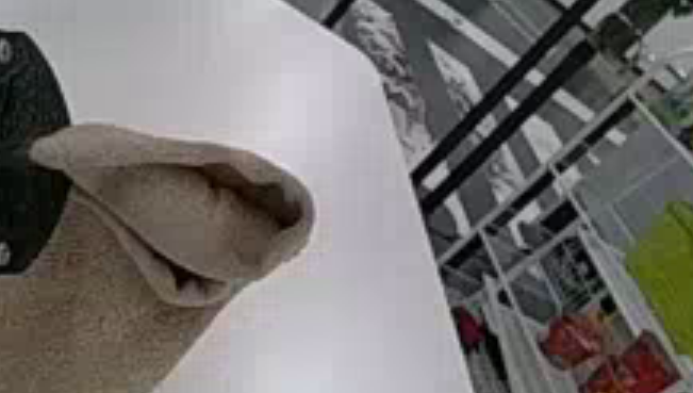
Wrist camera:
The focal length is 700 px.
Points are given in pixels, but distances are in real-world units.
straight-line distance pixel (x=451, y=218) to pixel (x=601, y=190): 962mm
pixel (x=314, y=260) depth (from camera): 570mm
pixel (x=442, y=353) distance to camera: 589mm
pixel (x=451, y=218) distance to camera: 2937mm
